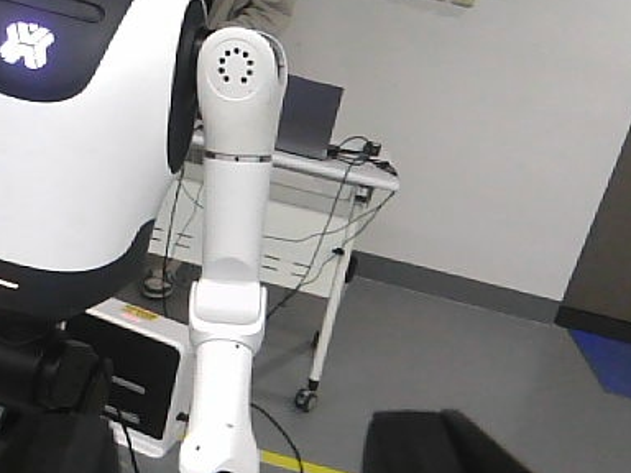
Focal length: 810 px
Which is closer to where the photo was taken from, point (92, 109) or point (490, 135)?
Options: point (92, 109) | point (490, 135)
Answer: point (92, 109)
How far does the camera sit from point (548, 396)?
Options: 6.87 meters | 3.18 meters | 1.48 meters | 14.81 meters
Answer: 3.18 meters
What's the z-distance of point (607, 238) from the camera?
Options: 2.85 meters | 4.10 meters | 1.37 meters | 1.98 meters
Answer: 4.10 meters
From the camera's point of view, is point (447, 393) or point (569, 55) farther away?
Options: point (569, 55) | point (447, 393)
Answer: point (569, 55)
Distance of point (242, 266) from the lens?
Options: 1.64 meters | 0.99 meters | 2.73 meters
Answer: 0.99 meters
